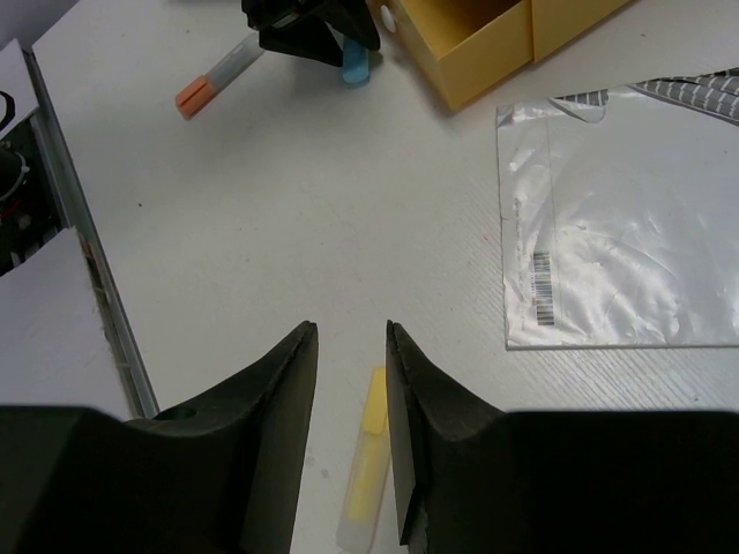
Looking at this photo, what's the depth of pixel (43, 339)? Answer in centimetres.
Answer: Looks like 45.9 cm.
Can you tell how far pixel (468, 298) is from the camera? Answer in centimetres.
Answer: Somewhere near 31.8 cm.
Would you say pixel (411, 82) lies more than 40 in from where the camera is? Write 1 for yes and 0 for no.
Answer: 0
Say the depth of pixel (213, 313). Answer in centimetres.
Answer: About 39.6 cm.
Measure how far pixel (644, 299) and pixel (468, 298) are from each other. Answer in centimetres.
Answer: ~10.9 cm
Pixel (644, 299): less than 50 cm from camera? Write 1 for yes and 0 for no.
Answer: 1
